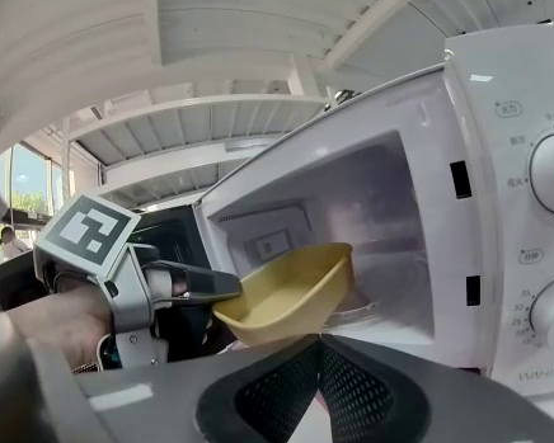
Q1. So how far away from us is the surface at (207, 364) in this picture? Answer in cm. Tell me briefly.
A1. 7cm or so.

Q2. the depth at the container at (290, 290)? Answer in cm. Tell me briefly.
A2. It's roughly 25cm from the lens.

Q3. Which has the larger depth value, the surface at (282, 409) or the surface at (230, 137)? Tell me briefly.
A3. It would be the surface at (230, 137).

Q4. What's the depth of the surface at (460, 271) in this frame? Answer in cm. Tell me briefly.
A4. I'd say 9cm.

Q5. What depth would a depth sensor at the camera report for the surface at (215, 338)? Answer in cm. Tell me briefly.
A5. The camera is 28cm from the surface at (215, 338).

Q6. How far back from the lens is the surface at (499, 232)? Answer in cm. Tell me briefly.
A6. Close to 6cm.

